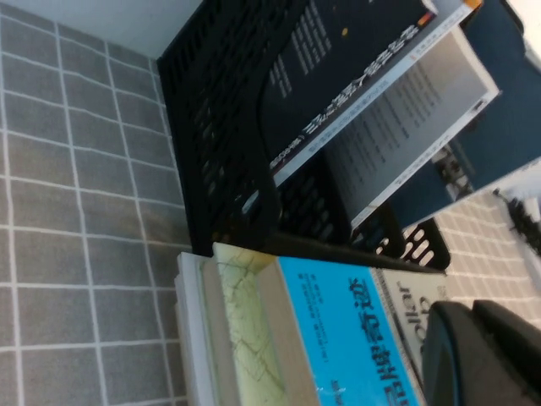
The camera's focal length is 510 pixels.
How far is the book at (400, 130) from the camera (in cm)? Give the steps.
Physical span ≈ 14.4 cm
Endpoints: (338, 189), (477, 59)
Span in the image = √((477 − 338)² + (189 − 59)²) = 190 px
Depth = focal length × physical span / span in the image = 510 × 14.4 / 190 = 38.7 cm
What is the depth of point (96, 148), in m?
0.419
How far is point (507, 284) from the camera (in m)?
0.908
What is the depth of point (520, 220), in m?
1.090
